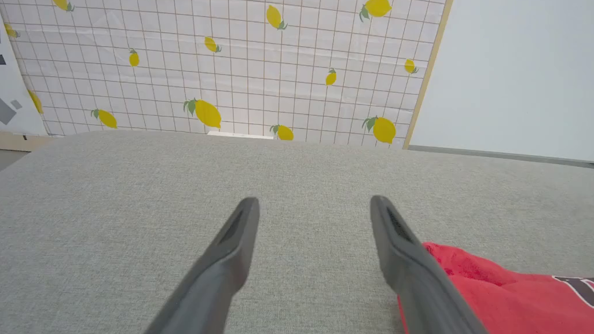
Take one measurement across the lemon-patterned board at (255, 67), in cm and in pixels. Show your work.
Physical size: about 126.7 cm
Opposite edges: (19, 67), (427, 67)
Size in pixels = 427 - 19 = 408 px
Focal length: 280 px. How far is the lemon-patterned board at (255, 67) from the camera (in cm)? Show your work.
Depth = focal length * physical size / size in pixels = 280 * 126.7 / 408 = 87.0 cm
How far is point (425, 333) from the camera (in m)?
0.063
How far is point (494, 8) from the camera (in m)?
0.910
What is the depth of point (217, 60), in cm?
83.9
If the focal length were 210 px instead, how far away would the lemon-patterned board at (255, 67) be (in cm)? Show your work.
Depth = focal length * physical size / size in pixels = 210 * 126.7 / 408 = 65.2 cm
